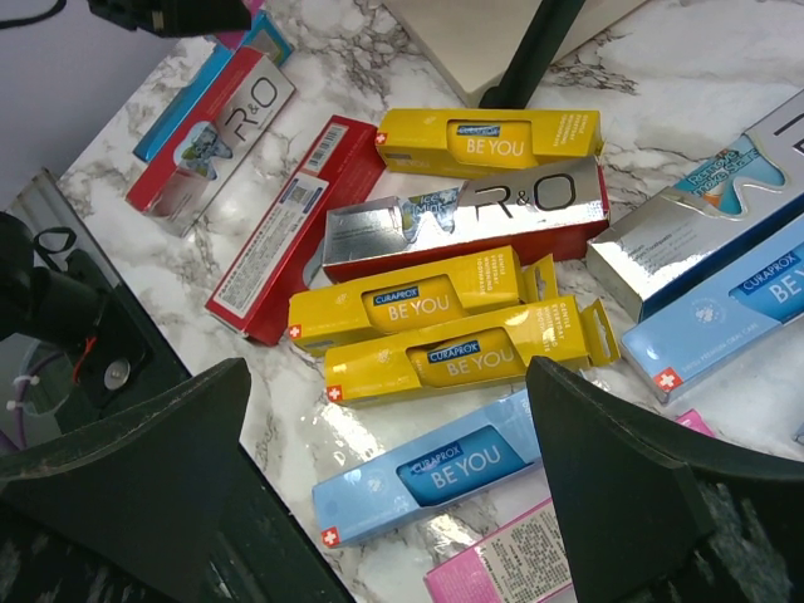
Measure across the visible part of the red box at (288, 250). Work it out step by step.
True span ≈ 18.4 cm
Opposite edges: (236, 330), (372, 126)
Span in the image = √((372 - 236)² + (330 - 126)²) = 245 px
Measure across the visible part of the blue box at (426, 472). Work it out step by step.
True span ≈ 4.1 cm
Opposite edges: (412, 441), (443, 507)
Span in the image = √((443 - 412)² + (507 - 441)²) = 73 px
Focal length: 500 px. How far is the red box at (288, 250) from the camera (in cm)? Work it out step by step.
Distance from the camera = focal length · true span / span in the image = 500 · 18.4 / 245 = 37.6 cm
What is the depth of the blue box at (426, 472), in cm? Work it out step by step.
Distance from the camera = focal length · true span / span in the image = 500 · 4.1 / 73 = 28.1 cm
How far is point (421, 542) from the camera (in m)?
0.292
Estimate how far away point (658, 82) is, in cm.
34.1
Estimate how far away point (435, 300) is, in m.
0.321
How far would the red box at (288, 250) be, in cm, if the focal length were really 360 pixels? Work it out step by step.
Distance from the camera = focal length · true span / span in the image = 360 · 18.4 / 245 = 27.0 cm
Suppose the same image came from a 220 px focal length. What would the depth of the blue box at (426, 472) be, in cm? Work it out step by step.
Distance from the camera = focal length · true span / span in the image = 220 · 4.1 / 73 = 12.4 cm
